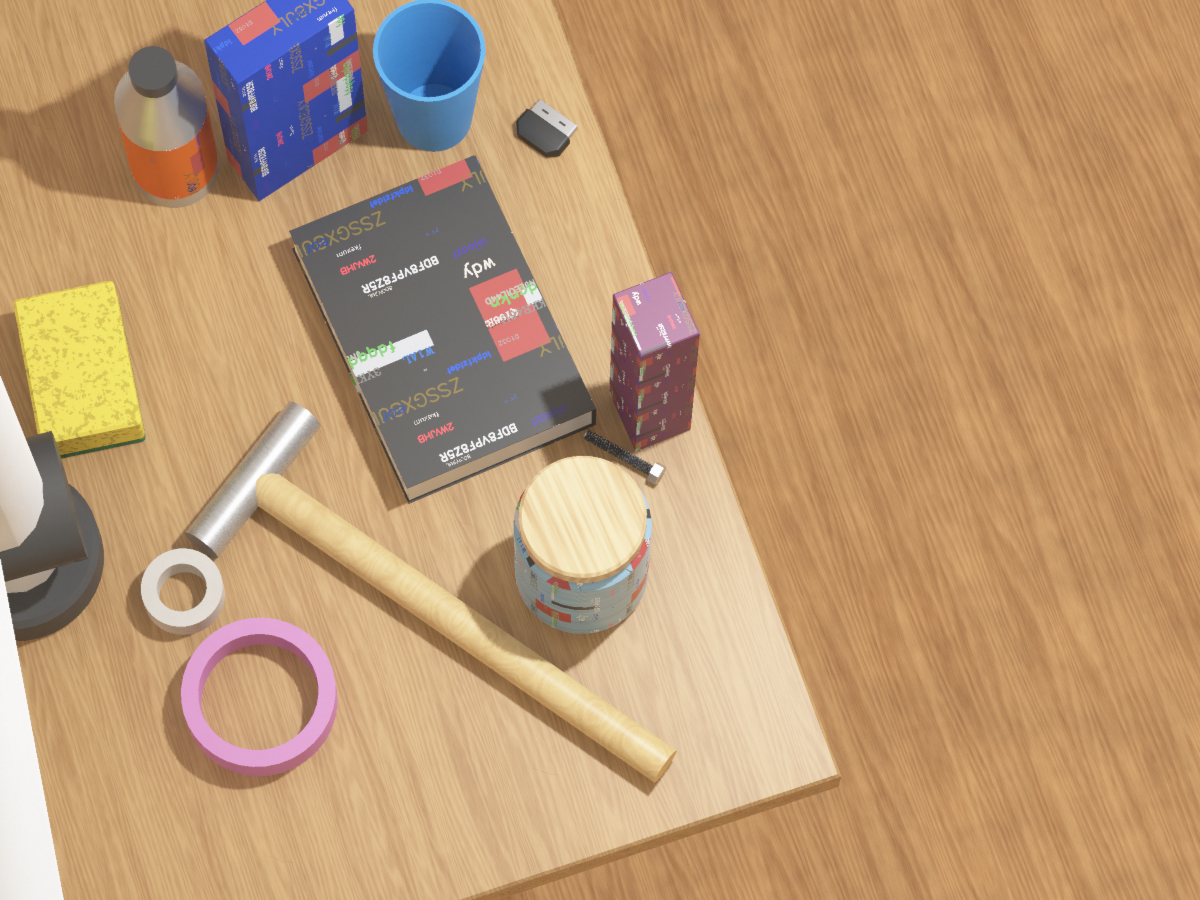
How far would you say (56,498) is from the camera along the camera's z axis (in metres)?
2.440

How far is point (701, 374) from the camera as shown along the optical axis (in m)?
3.559

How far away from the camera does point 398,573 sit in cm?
254.4

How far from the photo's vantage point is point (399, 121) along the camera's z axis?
2632mm

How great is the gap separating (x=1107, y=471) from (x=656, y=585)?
1.050 metres

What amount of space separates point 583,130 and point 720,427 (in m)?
0.900

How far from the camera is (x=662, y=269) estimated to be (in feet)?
11.780

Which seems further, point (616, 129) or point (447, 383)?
point (616, 129)

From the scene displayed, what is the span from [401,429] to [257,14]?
28.4 cm

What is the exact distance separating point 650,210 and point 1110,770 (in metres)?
0.653

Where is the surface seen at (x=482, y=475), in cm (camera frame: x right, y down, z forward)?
(-7.6, 1.7, 259.3)

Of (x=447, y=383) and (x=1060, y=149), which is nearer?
(x=447, y=383)

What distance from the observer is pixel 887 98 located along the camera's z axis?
364.7cm

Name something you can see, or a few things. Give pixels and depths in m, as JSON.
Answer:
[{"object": "sponge", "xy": [80, 368], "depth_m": 2.575}, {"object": "cup", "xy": [430, 71], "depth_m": 2.662}]

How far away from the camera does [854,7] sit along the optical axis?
12.061 feet

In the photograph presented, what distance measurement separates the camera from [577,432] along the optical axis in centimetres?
260.2

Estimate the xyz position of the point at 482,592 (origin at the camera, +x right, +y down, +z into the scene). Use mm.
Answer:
(-76, 92, 2567)
